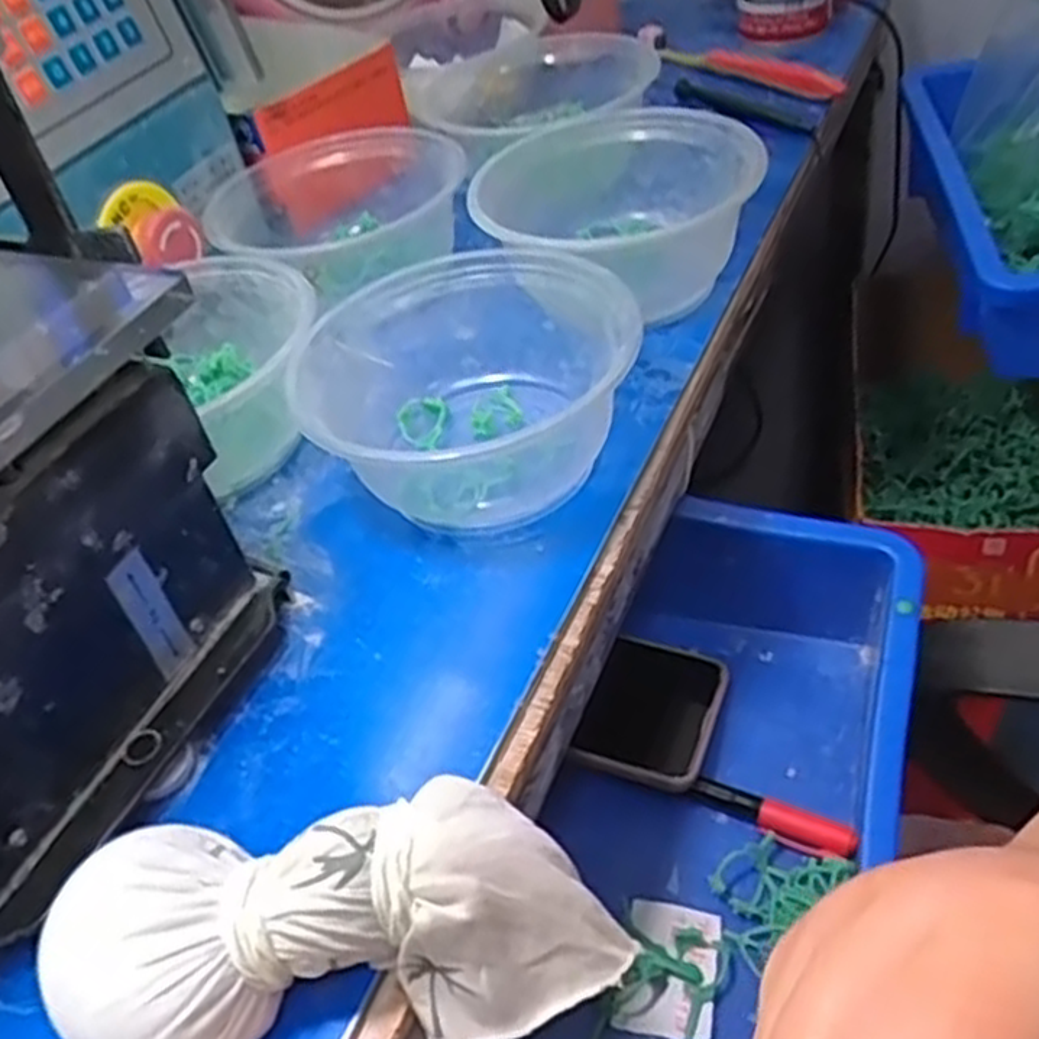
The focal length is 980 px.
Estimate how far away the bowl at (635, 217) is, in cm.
47.9
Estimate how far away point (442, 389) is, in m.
0.372
